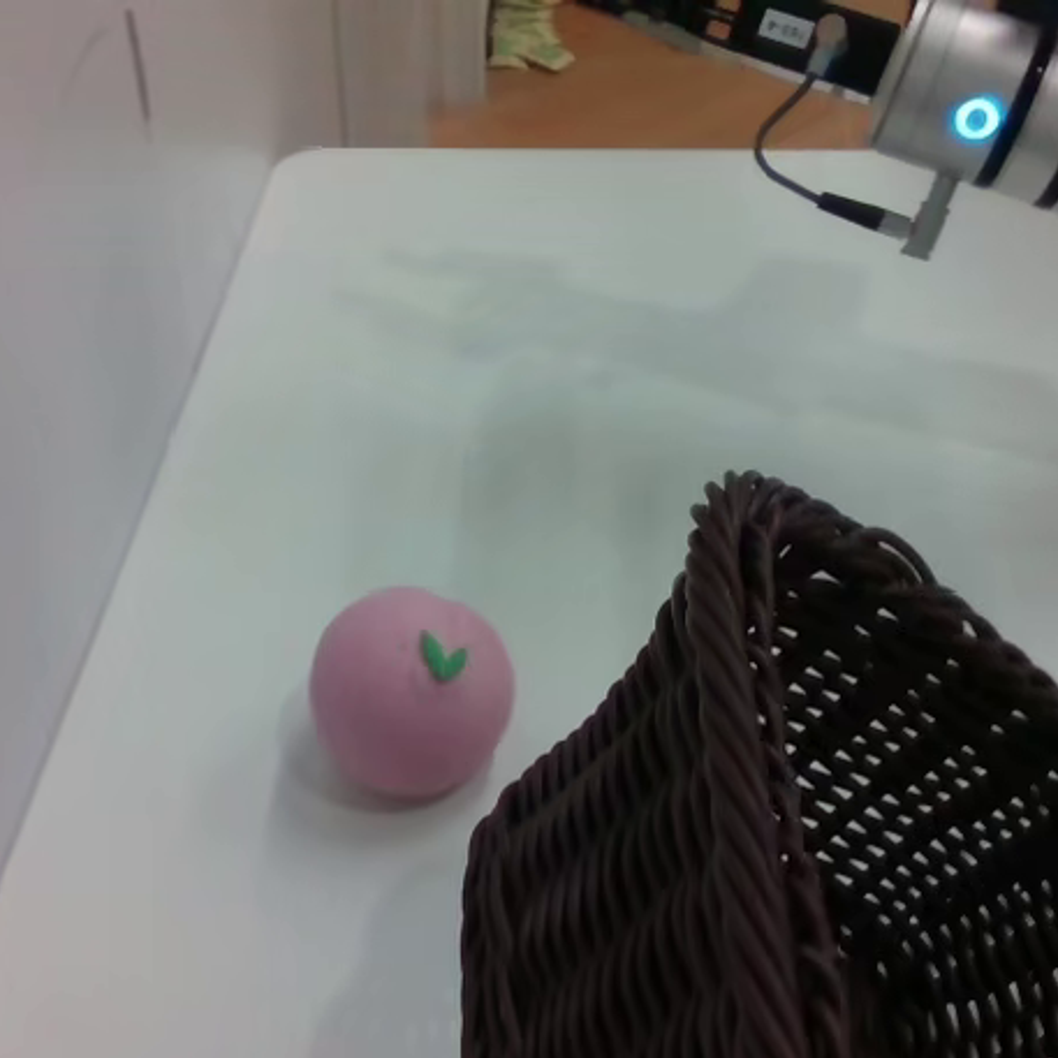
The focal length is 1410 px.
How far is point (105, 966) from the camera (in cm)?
41.0
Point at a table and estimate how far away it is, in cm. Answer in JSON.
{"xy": [542, 348], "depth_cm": 62.7}
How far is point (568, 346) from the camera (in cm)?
62.8
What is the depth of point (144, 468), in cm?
54.8
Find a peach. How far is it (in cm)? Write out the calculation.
Pixel: (408, 691)
Edges: (384, 798), (434, 596)
Span in pixels = sqrt((434 - 384)**2 + (798 - 596)**2) = 208 px
Real span ~ 6.5 cm
Depth = focal length * real span / span in pixels = 1410 * 6.5 / 208 = 44.1 cm
